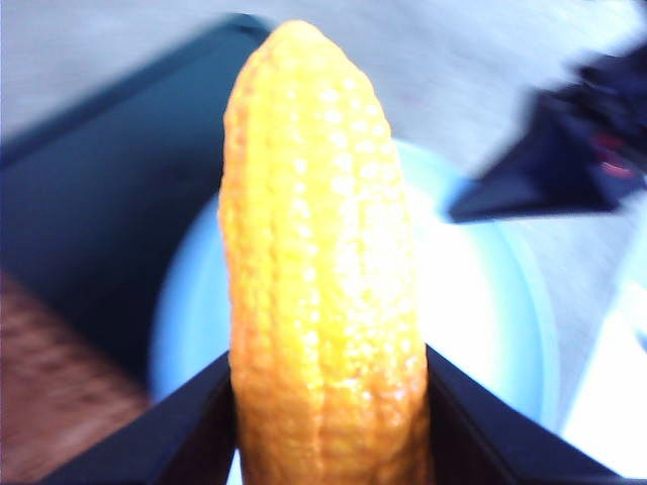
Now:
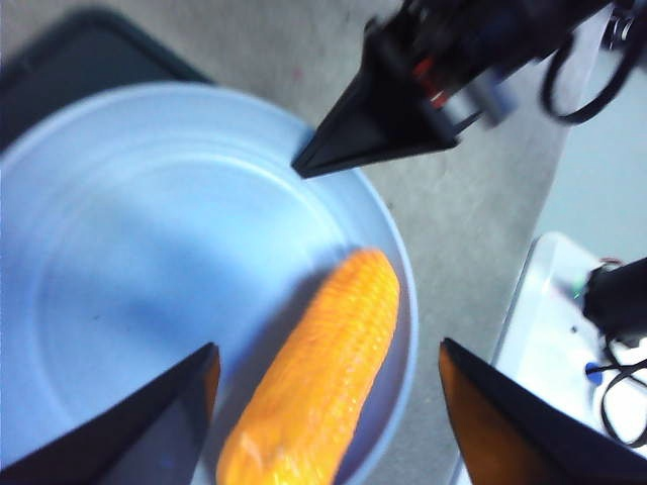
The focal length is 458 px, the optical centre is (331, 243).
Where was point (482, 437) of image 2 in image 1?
on the gripper
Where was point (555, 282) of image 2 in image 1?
[635, 332]
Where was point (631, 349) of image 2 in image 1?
out of view
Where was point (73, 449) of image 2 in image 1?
on the gripper
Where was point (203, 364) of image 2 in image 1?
on the gripper
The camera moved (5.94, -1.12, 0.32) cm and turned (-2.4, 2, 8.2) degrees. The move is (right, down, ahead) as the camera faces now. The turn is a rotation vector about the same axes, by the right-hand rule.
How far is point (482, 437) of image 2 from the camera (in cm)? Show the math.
Same point in image 1: it moves with the camera, so can't triangulate
Estimated depth ≈ 9.5 cm
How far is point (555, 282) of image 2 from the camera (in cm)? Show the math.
Same point in image 1: (635, 332)
Lens distortion: small
With the camera's turn undone = (635, 332) rotated by (2.4, -2, -8.2) degrees = (619, 269)
Parallax in x = 619 - 555 = 64 px
Pixels from centre = 619 - 331 = 288 px
Depth = (focal length * move right - pixels from centre * move ahead) / parallax = (458 * 5.94 - 288 * 0.32) / 64 = (2720.52 - 92.16) / 64 = 2628.36 / 64 = 41.1 cm
